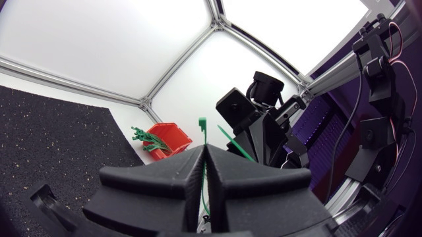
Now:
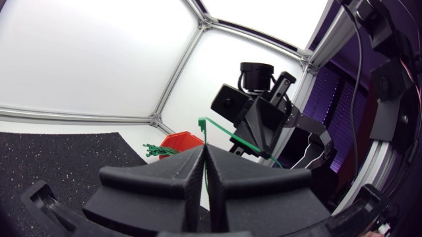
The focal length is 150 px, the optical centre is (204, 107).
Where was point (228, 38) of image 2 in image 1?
[236, 44]
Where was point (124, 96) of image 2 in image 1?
[122, 74]
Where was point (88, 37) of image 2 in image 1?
[105, 7]
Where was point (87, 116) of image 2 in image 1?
[81, 86]
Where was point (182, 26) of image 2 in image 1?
[196, 21]
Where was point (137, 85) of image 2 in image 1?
[137, 67]
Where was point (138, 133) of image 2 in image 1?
[127, 114]
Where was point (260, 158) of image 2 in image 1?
hidden
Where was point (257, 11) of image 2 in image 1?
[272, 28]
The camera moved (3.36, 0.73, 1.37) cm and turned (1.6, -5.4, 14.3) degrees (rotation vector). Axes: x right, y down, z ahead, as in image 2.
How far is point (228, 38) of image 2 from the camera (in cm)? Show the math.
In image 1: (236, 44)
Lens distortion: too large to triangulate
Depth ≈ 85.8 cm
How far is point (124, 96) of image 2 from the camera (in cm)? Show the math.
In image 1: (122, 74)
Lens distortion: too large to triangulate
Depth ≈ 70.3 cm
